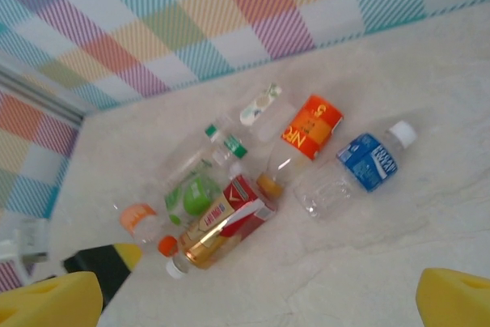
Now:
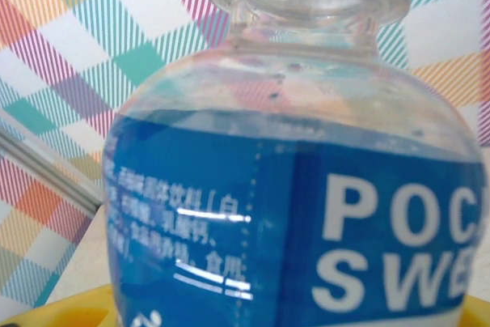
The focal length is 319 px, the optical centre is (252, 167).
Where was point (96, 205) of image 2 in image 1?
[80, 115]
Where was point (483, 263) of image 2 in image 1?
[486, 127]
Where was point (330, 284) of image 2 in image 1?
moved
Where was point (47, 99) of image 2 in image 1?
out of view
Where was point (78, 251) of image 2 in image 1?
[71, 163]
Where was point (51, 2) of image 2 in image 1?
out of view
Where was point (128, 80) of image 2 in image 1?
out of view
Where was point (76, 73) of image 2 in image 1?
out of view
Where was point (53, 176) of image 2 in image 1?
[25, 88]
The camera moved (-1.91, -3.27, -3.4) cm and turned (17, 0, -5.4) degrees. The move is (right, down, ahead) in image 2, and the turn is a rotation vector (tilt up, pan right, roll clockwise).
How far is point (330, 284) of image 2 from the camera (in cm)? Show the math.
In image 1: it moved, so can't triangulate
Estimated depth ≈ 5.1 cm
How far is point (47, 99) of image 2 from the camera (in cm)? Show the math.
In image 1: out of view, so can't triangulate
Estimated depth ≈ 63.7 cm
